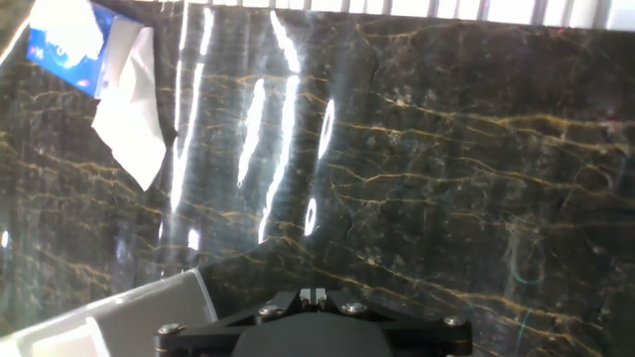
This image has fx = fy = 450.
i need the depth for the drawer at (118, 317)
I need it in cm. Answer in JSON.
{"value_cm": 34}
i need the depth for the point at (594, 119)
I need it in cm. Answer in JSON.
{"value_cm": 32}
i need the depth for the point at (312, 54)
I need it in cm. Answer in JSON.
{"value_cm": 42}
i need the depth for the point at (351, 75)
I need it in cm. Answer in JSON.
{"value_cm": 40}
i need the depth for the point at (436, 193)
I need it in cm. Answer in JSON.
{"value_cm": 38}
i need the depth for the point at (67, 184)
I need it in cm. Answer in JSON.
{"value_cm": 62}
